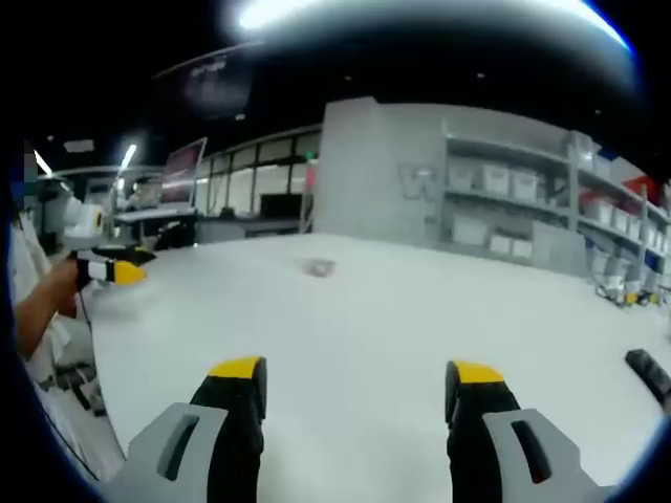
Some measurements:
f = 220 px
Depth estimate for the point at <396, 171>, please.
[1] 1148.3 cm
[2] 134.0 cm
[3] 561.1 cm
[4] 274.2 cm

4

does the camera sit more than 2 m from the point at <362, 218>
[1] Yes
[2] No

1

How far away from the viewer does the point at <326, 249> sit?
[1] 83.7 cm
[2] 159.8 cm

1

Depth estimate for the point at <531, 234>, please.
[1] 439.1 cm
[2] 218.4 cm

2

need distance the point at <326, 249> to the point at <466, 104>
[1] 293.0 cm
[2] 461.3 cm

1

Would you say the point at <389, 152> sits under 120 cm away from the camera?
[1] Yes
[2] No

2

